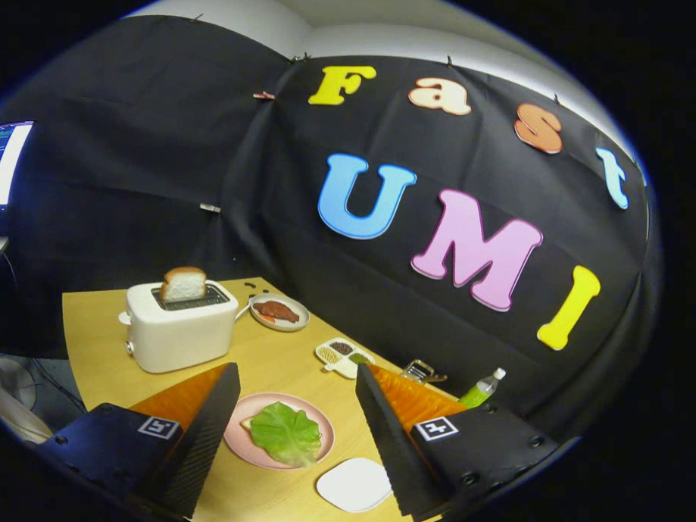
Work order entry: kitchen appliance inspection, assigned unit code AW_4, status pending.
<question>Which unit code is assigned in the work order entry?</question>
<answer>Unit code AW_4</answer>
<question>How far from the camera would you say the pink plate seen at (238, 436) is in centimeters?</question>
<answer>27.7</answer>
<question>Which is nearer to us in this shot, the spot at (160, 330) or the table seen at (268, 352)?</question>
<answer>spot at (160, 330)</answer>
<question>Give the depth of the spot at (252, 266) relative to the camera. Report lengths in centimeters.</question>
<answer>106.9</answer>
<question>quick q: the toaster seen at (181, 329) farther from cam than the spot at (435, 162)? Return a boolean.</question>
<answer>False</answer>
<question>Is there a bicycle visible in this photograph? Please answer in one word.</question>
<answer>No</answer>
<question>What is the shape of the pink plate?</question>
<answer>The pink plate is round.</answer>
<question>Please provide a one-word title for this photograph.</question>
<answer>Breakfast</answer>
